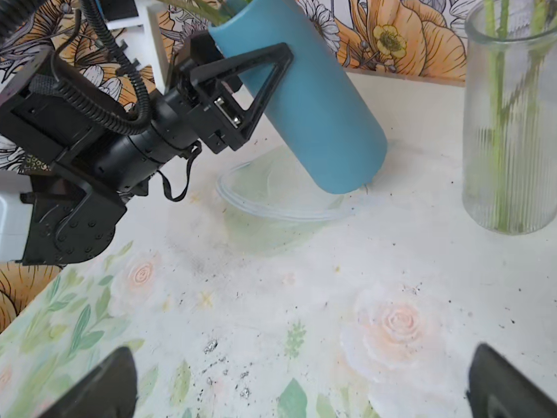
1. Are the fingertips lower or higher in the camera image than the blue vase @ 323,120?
lower
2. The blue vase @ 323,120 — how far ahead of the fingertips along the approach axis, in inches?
roughly 10 in
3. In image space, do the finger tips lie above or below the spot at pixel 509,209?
below
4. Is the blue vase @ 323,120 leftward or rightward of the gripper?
right
